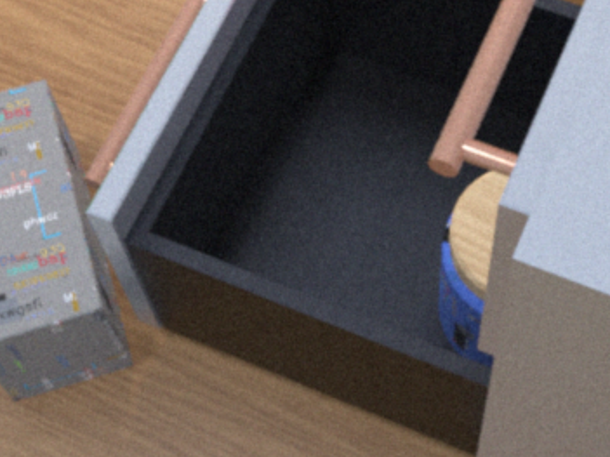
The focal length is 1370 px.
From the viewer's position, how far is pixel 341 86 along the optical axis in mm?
738

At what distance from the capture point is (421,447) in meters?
0.67

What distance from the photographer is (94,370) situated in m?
0.69

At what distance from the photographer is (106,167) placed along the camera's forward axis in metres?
0.65

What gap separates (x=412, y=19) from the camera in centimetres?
68.7

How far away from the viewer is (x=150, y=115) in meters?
0.59

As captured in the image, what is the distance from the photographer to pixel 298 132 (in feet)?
2.39
